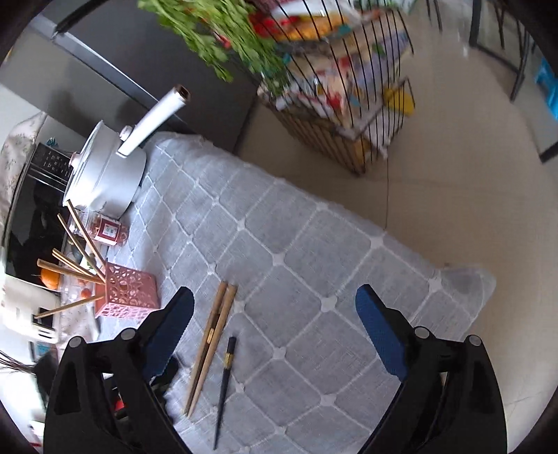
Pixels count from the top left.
measured depth of the point at (126, 250) (cm) = 40.6
Euclidean distance the point at (155, 117) to the point at (378, 362) (cm) = 49.9
the point at (155, 117) distance from lens (cm) = 32.7
the point at (378, 362) camera distance (cm) = 14.6
nearest to cam (the point at (181, 374)|the point at (159, 248)) = point at (181, 374)
range to the point at (126, 236) (cm) = 41.8
the point at (419, 275)–the point at (159, 248) distance (cm) = 38.2
